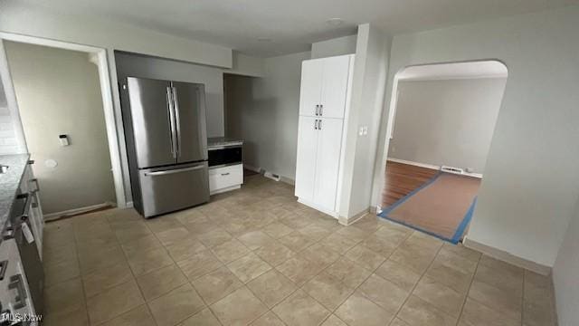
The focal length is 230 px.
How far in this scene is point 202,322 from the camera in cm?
163

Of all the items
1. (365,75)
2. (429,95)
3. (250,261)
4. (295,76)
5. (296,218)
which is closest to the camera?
(250,261)

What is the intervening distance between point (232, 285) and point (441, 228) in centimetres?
279

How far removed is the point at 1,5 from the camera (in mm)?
2291

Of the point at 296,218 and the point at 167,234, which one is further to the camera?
the point at 296,218

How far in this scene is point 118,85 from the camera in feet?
9.97

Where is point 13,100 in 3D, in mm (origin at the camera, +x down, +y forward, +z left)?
(-662, 2461, 2955)

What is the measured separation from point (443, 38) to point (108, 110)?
4.22 m

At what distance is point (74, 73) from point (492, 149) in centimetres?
560

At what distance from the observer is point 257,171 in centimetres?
544

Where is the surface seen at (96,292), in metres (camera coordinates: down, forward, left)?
(1.04, 1.84, 1.55)

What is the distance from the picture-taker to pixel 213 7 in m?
2.35

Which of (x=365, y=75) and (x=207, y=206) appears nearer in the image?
(x=365, y=75)

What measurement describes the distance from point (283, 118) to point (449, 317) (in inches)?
150

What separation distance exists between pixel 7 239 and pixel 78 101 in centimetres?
321

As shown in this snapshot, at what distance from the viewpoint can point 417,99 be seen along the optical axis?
668 centimetres

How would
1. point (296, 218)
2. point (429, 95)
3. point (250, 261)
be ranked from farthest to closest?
point (429, 95) > point (296, 218) > point (250, 261)

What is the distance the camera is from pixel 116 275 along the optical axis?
2035 mm

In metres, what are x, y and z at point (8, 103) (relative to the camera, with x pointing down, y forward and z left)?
(-0.63, 2.44, 2.97)

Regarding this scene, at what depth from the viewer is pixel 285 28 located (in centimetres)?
288

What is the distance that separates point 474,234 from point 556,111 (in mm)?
1445

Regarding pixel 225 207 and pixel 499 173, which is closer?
pixel 499 173

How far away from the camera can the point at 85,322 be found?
1592mm
